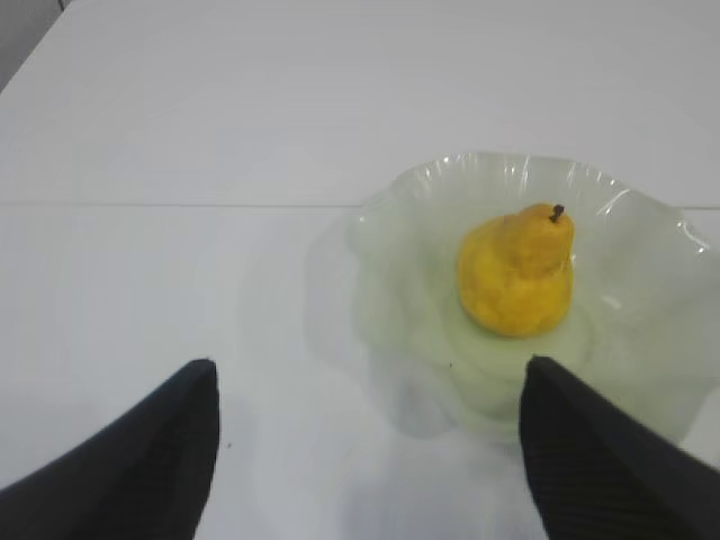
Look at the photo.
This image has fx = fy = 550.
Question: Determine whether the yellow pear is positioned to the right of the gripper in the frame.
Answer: Yes

